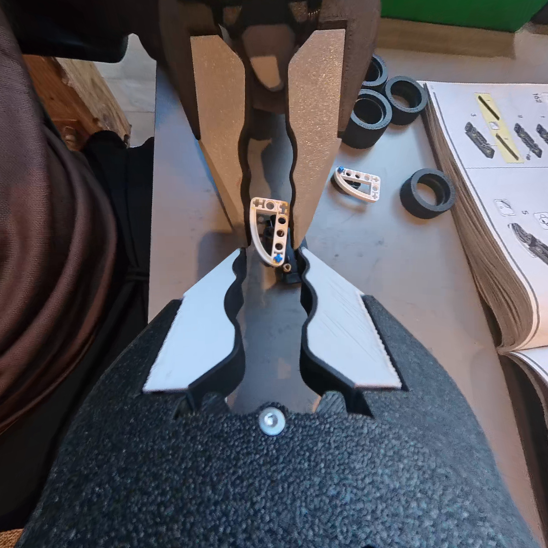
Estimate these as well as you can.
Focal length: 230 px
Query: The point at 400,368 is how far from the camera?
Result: Roughly 6.8 cm.
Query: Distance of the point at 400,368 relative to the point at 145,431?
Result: Roughly 6.9 cm.
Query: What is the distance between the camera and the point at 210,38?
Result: Roughly 10.3 cm.
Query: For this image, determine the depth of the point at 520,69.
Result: Roughly 26.1 cm.
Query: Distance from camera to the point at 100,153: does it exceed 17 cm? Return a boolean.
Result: True
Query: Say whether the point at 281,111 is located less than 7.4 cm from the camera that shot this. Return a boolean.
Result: False
